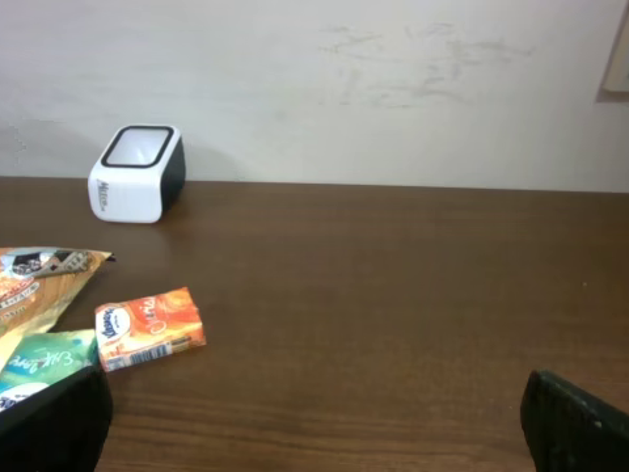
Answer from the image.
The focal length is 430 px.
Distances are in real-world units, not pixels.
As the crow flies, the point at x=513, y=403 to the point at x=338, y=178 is 404mm.
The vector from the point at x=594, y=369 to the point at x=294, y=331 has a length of 235mm.
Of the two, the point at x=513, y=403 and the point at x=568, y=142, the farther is the point at x=568, y=142.
